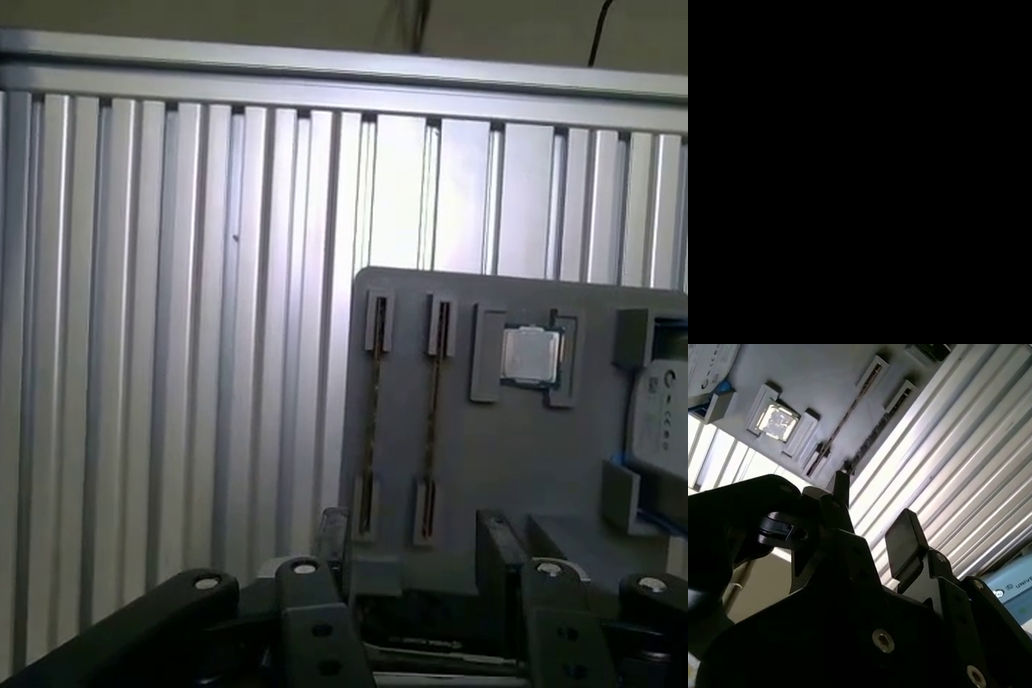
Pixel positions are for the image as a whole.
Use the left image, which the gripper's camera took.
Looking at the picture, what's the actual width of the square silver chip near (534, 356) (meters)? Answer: 0.03 meters
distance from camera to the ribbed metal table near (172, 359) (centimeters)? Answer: 34 centimeters
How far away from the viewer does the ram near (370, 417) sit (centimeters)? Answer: 34 centimeters
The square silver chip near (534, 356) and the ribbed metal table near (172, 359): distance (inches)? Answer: 9 inches
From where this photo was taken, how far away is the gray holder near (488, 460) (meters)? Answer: 0.34 meters
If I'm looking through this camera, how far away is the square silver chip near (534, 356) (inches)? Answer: 13 inches
